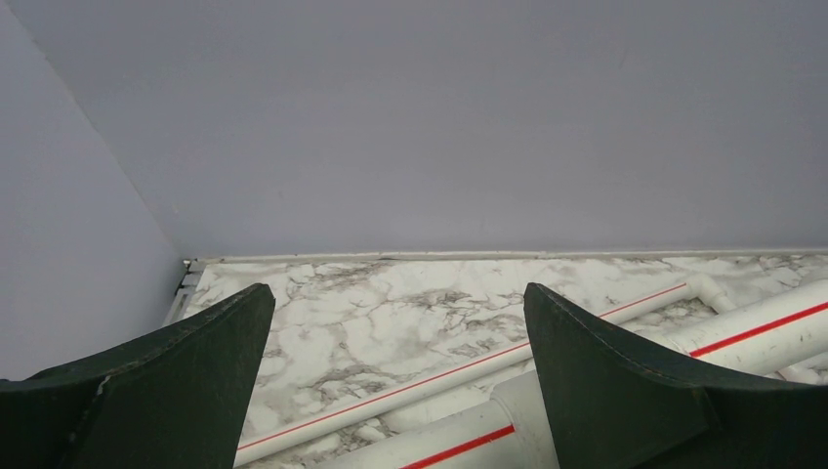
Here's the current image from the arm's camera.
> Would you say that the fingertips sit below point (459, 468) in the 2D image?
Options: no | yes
no
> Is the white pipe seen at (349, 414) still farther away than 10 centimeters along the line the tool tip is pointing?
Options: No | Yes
No
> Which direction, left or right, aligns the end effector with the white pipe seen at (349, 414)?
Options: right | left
left
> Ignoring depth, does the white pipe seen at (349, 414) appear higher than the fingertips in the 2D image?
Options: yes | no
no
